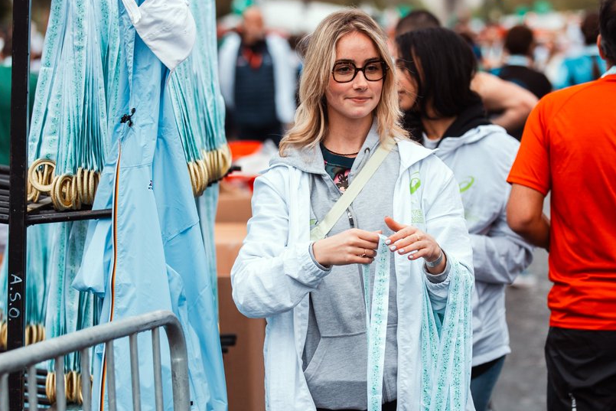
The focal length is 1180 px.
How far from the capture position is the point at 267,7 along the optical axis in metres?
27.3

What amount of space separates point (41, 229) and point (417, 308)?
1.60 m

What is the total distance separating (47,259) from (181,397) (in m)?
1.18

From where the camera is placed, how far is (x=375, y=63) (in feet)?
10.9

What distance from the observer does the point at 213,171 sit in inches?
170

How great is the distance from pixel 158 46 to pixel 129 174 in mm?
382

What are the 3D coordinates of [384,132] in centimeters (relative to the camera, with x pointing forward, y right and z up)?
(334, 22, 21)

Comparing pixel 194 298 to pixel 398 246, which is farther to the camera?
pixel 194 298

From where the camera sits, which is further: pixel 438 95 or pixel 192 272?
pixel 438 95

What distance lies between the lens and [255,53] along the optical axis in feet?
44.0

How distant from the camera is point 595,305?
360 centimetres

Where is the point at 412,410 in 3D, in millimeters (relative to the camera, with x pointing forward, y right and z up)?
(3141, 279, -550)

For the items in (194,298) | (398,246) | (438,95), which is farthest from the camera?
(438,95)

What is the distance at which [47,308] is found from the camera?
3901mm

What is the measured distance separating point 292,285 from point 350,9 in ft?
2.90

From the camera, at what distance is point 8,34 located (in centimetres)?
1365

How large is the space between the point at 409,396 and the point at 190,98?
4.76ft

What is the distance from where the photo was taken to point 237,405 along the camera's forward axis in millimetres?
4774

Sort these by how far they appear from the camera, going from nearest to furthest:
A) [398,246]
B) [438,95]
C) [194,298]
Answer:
[398,246], [194,298], [438,95]

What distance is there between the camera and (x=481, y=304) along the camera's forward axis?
4202mm

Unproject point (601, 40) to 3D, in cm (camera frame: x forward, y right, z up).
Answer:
(372, 93, 52)

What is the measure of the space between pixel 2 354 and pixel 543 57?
26.3 meters

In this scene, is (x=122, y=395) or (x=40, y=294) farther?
(x=40, y=294)
